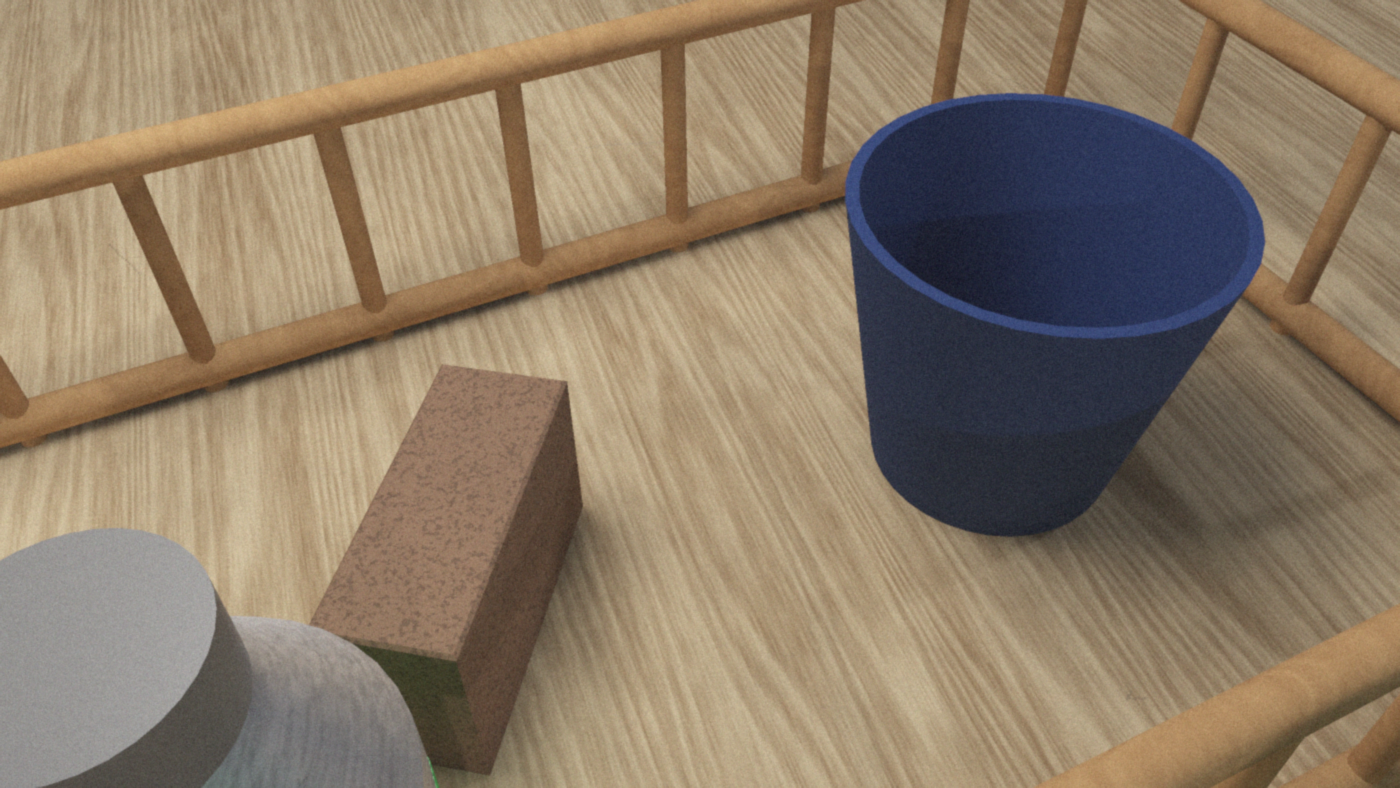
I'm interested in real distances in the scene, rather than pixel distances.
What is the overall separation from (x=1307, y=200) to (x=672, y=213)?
0.206 meters

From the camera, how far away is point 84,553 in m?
0.122

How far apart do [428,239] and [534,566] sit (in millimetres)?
151

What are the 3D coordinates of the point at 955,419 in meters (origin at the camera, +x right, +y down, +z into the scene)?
(0.055, 0.005, 0.246)

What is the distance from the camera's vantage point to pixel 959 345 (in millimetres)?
227

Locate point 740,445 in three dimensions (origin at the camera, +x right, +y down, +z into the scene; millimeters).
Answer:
(11, 13, 299)

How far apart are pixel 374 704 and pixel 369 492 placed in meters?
0.150

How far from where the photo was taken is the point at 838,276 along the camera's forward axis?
1.137 ft

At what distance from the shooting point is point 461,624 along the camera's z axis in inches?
8.19

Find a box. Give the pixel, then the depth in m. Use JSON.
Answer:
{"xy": [463, 555], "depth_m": 0.219}

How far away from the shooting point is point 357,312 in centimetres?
31.9

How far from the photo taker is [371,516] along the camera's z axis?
0.740 feet

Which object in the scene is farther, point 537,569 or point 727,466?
point 727,466

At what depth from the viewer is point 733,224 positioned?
0.355 m

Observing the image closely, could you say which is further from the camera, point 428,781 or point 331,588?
point 331,588

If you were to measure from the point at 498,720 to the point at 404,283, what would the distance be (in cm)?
15.7

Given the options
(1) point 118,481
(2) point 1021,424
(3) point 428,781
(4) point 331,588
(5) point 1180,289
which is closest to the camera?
(3) point 428,781

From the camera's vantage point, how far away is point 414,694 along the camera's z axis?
0.216 metres
